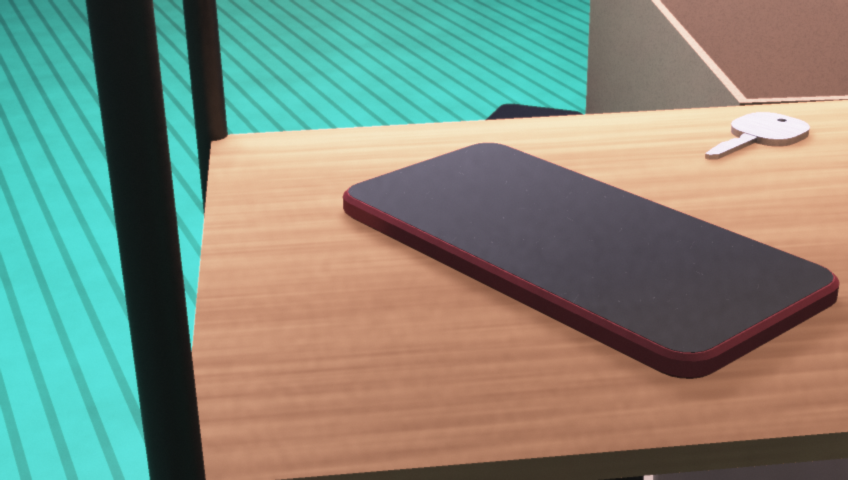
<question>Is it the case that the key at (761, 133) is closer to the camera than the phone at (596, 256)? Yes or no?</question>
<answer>no</answer>
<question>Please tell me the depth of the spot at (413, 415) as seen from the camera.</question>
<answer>33.0 centimeters</answer>
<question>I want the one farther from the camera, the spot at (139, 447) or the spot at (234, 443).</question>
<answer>the spot at (139, 447)</answer>
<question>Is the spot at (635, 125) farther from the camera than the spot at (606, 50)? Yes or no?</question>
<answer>no</answer>
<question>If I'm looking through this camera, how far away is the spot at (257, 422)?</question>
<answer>32.8 centimeters</answer>
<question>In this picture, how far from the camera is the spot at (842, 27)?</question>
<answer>101.2 centimeters</answer>
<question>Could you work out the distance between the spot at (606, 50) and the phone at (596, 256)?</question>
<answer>56.9 centimeters</answer>
